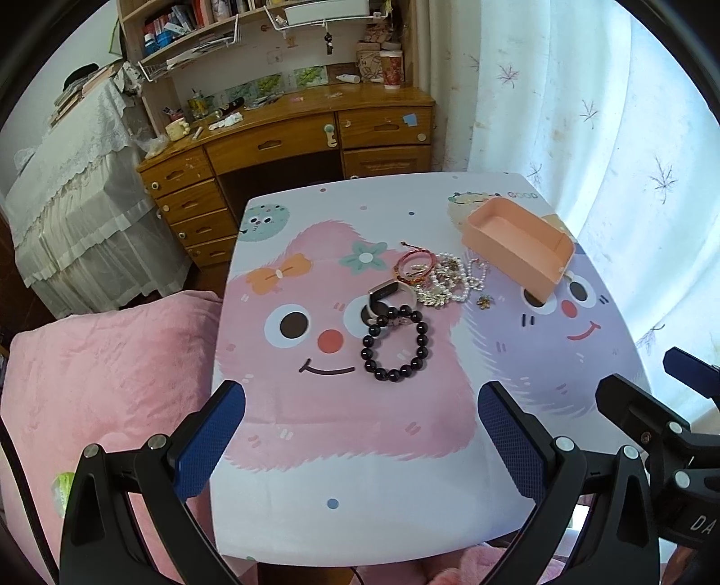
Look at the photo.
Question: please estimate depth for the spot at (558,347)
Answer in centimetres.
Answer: 31

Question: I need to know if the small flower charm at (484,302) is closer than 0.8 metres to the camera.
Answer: Yes

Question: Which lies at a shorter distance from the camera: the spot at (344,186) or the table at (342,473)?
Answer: table at (342,473)

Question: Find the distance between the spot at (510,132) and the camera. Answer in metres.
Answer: 0.52

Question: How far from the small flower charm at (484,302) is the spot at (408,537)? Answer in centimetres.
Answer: 32

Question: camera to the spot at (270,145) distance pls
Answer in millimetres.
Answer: 831

